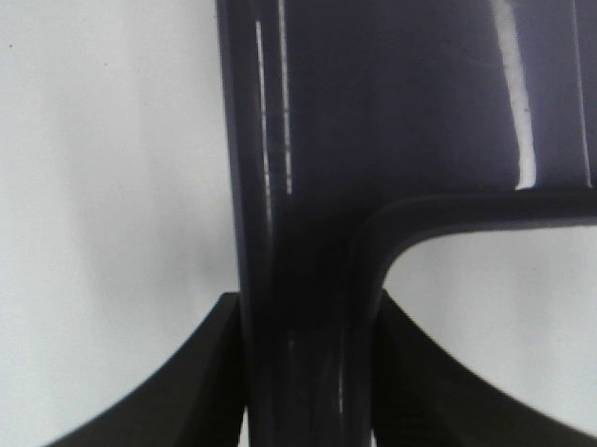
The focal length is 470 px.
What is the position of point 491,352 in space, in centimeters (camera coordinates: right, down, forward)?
(7.3, 4.9, 18.1)

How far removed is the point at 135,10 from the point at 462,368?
14.1 centimetres

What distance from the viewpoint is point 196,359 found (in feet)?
0.285

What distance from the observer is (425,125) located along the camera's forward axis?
0.413 feet

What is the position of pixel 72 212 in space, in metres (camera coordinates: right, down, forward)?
(-0.080, -0.004, 0.167)

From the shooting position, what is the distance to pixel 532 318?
0.177m

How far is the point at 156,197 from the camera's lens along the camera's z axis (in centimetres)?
16.6

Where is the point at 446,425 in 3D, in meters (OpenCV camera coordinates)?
(0.020, 0.027, 0.065)

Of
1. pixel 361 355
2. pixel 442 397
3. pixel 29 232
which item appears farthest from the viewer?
pixel 29 232

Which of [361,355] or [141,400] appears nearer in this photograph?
[141,400]

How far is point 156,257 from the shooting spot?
17.1 centimetres

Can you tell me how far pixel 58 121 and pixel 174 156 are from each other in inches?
1.58

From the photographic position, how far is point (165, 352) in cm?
18.0

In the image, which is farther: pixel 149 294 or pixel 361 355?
pixel 149 294

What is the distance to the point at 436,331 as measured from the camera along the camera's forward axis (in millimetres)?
178

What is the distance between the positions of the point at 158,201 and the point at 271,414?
83mm

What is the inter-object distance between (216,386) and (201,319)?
92mm

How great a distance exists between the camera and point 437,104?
0.125 m

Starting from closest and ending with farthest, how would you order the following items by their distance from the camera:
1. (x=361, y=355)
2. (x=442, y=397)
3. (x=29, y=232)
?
(x=442, y=397) → (x=361, y=355) → (x=29, y=232)

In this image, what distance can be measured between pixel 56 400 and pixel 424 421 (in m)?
0.161

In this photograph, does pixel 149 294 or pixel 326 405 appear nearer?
pixel 326 405

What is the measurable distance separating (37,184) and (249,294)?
93 millimetres

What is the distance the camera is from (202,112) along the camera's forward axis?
158 mm
